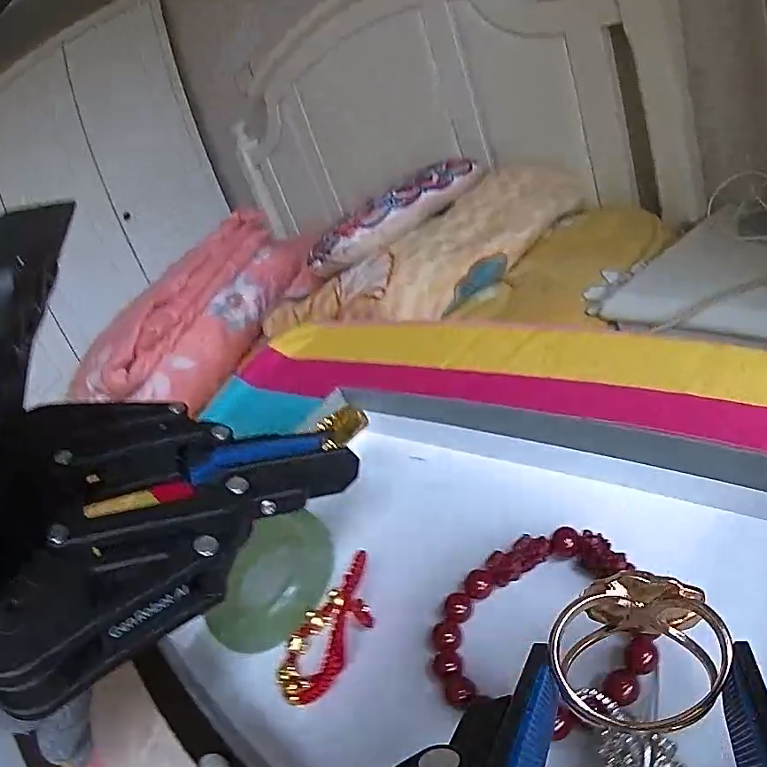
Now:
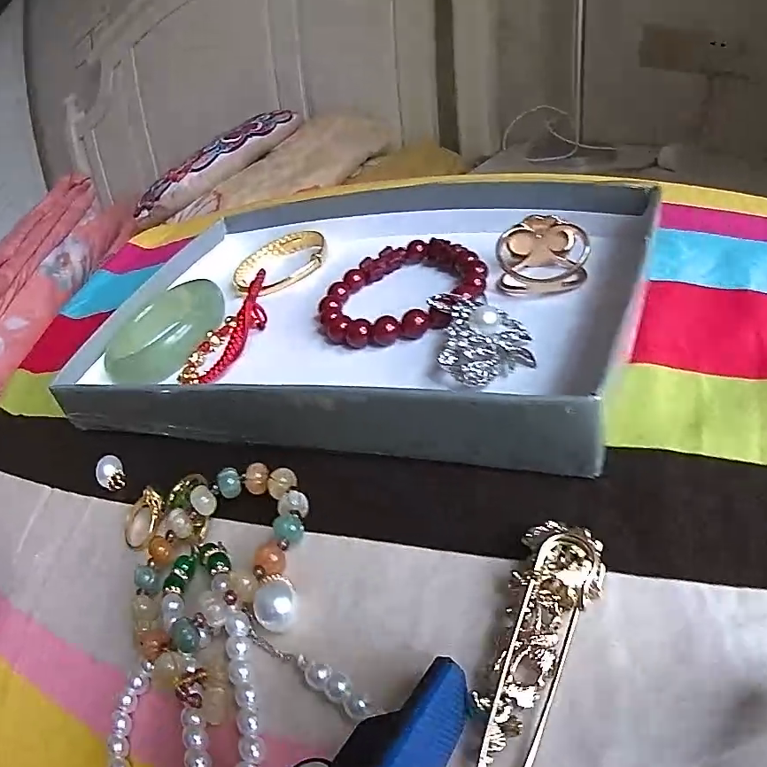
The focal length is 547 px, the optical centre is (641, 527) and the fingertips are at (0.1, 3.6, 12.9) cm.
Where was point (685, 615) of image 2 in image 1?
out of view
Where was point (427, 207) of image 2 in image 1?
[589, 448]
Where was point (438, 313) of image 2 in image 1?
[580, 717]
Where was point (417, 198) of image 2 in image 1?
[572, 438]
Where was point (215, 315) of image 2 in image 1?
[320, 583]
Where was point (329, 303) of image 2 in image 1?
[444, 634]
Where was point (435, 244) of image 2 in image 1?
[589, 541]
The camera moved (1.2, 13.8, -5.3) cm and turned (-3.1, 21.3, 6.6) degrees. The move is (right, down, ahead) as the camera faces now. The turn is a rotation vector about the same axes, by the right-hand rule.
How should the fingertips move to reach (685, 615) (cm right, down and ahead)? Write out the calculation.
Match in image 1: out of view, so can't triangulate
Depth ≈ 13.5 cm
Right of the camera = (x − centre x) × depth / focal length = (685 − 641) × 13.5 / 547 = 1.1 cm
Down from the camera = (y − centre y) × depth / focal length = (615 − 527) × 13.5 / 547 = 2.2 cm
From the fingertips = (right, down, depth) − fingertips = (1.1, 2.2, 13.5) − (0.1, 3.6, 12.9) = (1.0, -1.4, 0.6) cm
Between the fingers? maybe
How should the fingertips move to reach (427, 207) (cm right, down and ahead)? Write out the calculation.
Match in image 1: (589, 448)
Lens distortion: too large to triangulate
Depth ≈ 24.2 cm
Right of the camera ≈ -11.6 cm
Down from the camera ≈ -17.3 cm
From the fingertips = (right, down, depth) − fingertips = (-11.6, -17.3, 24.2) − (0.1, 3.6, 12.9) = (-11.7, -20.9, 11.3) cm
Between the fingers? no
